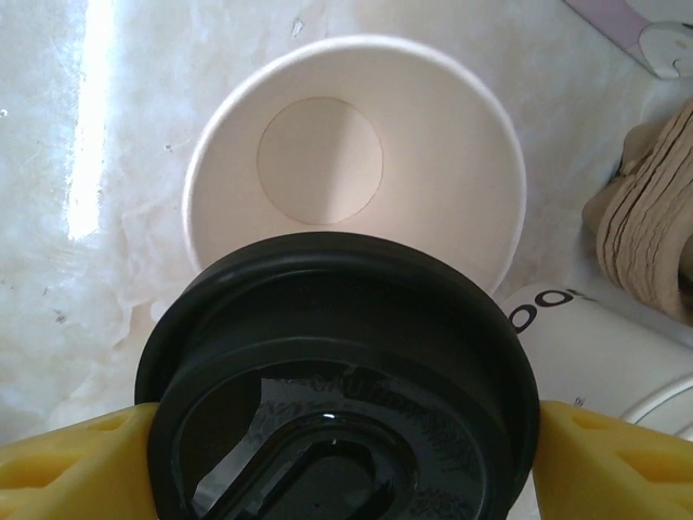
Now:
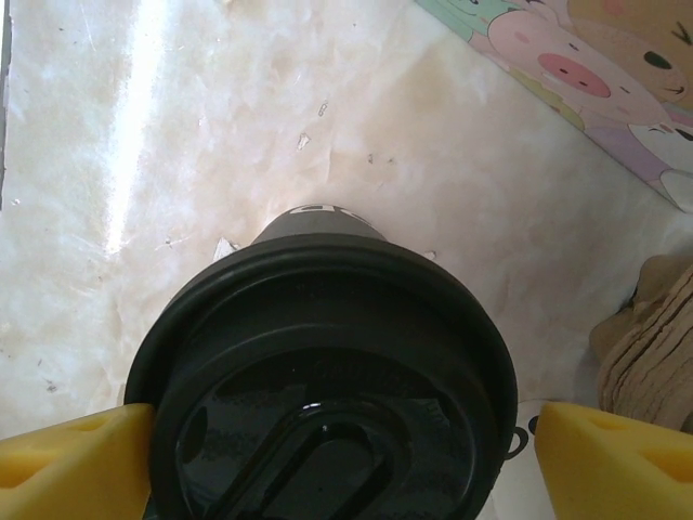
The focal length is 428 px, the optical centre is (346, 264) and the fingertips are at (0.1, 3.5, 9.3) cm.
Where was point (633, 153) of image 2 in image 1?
[614, 14]
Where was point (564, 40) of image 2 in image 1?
out of view
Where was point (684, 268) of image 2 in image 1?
[668, 119]
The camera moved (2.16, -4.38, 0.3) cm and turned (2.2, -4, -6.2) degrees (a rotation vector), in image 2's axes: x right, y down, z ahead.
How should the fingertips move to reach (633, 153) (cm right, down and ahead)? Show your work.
Match in image 1: (614, 14)
Lens distortion: small
Corrected for the turn = (614, 14) rotated by (-2.2, 4, 6.2) degrees = (677, 56)
Parallax in y = 56 - 153 = -97 px
Pixels from centre = 56 - 264 = -208 px
Depth = (focal length * move down - pixels from centre * move ahead) / parallax = (428 * (-4.38) - (-208) * 0.3) / (-97) = (-1874.64 - (-62.4)) / (-97) = -1812.24 / (-97) = 18.7 cm
Right of the camera: about 12.7 cm
Down from the camera: about -4.9 cm
Offset = (right, down, depth) - fingertips = (12.7, -4.9, 18.7) - (0.1, 3.5, 9.3) = (12.6, -8.4, 9.4) cm
Between the fingers? no
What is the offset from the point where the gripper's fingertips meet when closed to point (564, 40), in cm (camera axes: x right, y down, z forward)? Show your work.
Match in image 1: out of view, so can't triangulate
Depth: about 12.7 cm
Right of the camera = (x - centre x) * depth / focal length = (564 - 346) * 12.7 / 428 = 6.5 cm
Down from the camera = (y - centre y) * depth / focal length = (40 - 264) * 12.7 / 428 = -6.6 cm
Offset = (right, down, depth) - fingertips = (6.5, -6.6, 12.7) - (0.1, 3.5, 9.3) = (6.4, -10.1, 3.4) cm
Between the fingers? no
